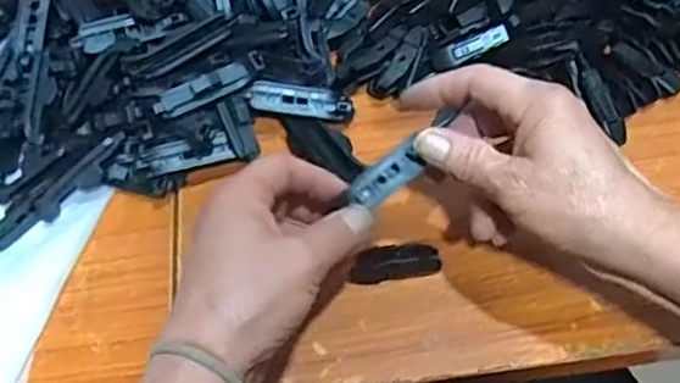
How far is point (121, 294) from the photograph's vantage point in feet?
1.38

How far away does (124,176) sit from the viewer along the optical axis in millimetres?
440

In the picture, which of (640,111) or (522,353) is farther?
(640,111)

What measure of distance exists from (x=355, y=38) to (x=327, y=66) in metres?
0.04

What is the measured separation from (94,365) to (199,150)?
14.4cm

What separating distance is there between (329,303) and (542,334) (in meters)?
0.12

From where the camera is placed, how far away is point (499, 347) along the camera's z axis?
38.5cm

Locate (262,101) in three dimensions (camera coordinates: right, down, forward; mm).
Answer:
(-51, -60, 457)

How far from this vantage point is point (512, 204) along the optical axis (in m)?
0.33

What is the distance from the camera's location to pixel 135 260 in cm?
43.3

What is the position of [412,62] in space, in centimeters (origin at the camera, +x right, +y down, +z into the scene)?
(4.9, -8.7, 46.7)

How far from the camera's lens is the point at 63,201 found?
0.45m

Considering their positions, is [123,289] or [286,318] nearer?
[286,318]

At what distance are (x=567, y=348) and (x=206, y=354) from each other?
0.21m

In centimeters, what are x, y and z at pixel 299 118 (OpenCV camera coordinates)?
(-2.8, -4.9, 46.3)

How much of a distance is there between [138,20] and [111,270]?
0.16 m

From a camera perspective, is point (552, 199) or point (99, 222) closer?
point (552, 199)

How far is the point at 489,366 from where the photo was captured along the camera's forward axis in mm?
382

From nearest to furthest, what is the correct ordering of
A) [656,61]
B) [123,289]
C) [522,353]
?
[522,353] → [123,289] → [656,61]

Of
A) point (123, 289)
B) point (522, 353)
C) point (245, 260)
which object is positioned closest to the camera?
point (245, 260)

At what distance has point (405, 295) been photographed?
406mm

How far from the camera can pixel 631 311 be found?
0.39 meters

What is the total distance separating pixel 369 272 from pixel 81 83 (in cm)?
22.2
